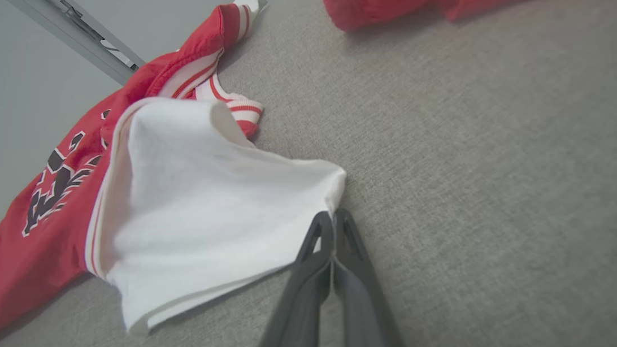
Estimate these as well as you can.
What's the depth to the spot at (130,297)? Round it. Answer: 12 centimeters
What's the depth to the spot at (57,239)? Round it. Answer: 16 centimeters
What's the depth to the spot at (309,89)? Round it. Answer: 15 centimeters
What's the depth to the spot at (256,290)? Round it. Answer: 10 centimeters
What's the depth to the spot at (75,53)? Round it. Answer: 54 centimeters
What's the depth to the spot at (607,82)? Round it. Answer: 7 centimeters
